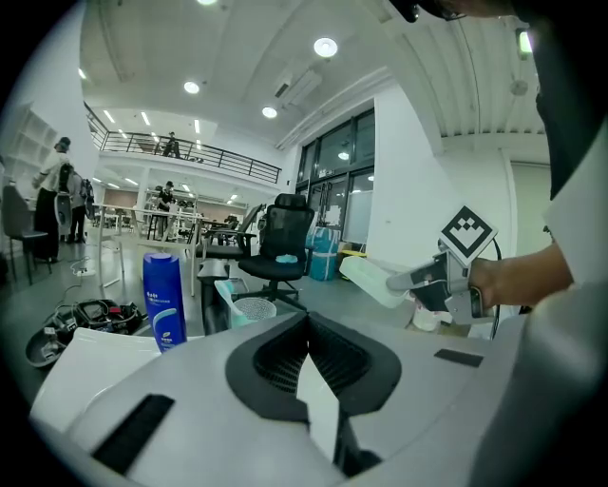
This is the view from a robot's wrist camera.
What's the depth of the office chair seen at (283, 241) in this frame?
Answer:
1.39 m
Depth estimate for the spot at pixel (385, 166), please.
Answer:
2.26 m
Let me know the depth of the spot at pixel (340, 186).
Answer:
3.56 m
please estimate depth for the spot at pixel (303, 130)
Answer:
4.31 m
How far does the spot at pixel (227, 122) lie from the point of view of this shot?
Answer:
4.00 m
